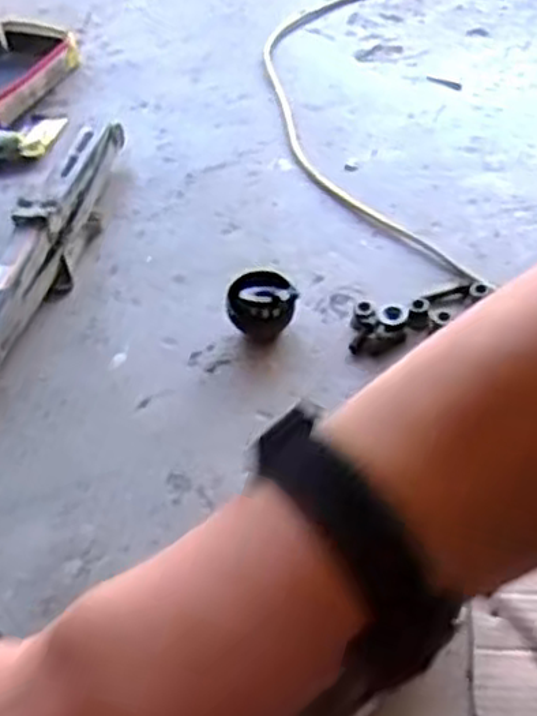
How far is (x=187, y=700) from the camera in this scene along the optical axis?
0.748 feet

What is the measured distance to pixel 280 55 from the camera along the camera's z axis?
1278 millimetres

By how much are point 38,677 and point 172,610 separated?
1.46 inches

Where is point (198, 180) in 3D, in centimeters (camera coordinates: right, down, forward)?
(-8.6, -22.2, 112.1)

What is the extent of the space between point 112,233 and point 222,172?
16.4 centimetres

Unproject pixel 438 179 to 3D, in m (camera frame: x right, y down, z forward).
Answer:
(0.207, -0.218, 1.072)

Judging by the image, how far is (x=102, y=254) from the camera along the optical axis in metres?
1.041

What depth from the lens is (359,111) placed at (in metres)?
1.172

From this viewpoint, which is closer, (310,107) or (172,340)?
(172,340)

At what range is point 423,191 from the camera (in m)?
1.055

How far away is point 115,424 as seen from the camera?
0.883 metres

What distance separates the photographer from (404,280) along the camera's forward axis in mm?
953

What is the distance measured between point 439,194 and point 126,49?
583 mm

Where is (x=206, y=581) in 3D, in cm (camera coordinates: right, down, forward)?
(-1.5, 5.7, 23.9)

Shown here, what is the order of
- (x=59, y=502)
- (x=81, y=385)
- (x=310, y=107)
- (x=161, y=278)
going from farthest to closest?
(x=310, y=107)
(x=161, y=278)
(x=81, y=385)
(x=59, y=502)

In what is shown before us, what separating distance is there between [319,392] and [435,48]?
0.643 meters

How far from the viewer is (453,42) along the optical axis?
1.270 m

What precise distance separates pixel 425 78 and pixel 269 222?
35.7 cm

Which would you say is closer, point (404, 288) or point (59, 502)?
point (59, 502)

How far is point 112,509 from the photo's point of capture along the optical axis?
2.702ft

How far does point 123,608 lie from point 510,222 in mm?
855

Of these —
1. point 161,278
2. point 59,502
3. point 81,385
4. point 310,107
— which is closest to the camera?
point 59,502

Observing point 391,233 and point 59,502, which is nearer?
point 59,502
